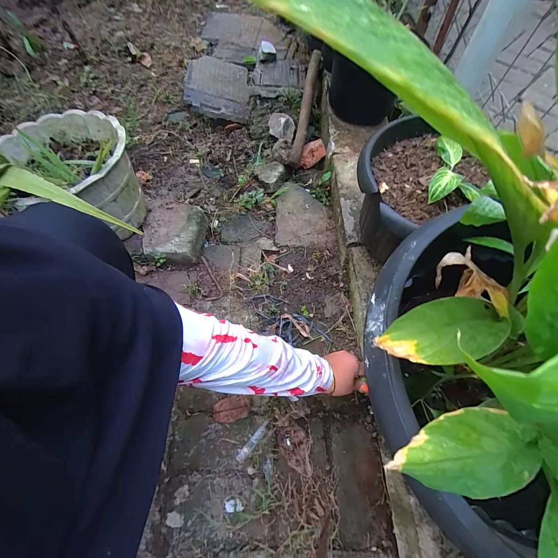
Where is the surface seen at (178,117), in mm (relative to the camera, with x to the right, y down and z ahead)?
(-389, -624, 1072)

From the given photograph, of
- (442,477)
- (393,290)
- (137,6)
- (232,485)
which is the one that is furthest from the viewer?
(137,6)

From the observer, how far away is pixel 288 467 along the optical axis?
54.7 centimetres

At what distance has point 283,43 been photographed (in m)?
1.206

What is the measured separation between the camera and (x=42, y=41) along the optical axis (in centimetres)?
121.2

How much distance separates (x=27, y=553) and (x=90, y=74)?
5.016 feet

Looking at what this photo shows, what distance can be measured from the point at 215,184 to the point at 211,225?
174 millimetres

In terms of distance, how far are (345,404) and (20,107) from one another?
5.297ft

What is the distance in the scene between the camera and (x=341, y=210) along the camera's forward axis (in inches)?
28.58

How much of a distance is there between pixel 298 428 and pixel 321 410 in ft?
0.199

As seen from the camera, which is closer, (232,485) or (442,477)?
(442,477)

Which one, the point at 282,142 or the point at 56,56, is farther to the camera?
the point at 56,56

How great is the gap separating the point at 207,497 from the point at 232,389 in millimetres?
316

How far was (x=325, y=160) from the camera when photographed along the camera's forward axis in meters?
0.886

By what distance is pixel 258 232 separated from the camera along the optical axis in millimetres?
820

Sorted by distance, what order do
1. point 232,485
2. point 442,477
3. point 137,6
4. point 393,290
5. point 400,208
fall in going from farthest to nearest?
point 137,6 > point 232,485 > point 400,208 > point 393,290 > point 442,477

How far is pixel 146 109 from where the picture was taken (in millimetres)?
1100

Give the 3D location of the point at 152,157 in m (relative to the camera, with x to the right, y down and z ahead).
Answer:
(-0.436, -0.418, 0.954)

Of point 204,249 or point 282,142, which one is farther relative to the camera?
point 282,142

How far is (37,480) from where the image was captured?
0.177 meters

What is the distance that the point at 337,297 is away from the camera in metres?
0.717

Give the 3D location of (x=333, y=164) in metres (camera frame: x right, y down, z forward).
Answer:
(0.158, -0.329, 0.802)

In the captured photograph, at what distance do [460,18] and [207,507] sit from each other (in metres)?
1.538
